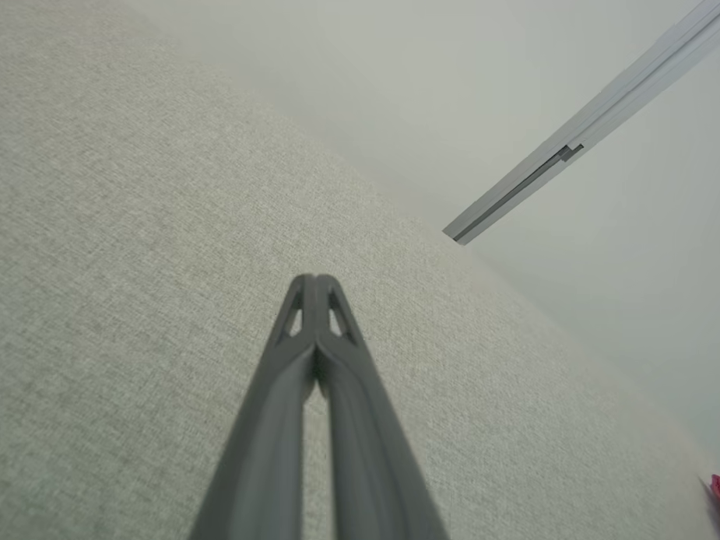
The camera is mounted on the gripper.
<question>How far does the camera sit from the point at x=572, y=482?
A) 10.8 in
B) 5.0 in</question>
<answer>A)</answer>
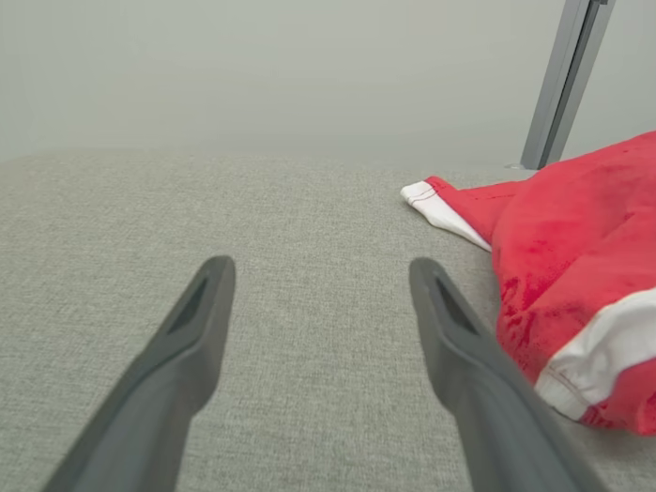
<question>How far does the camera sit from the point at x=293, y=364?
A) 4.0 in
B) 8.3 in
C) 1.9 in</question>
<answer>B)</answer>
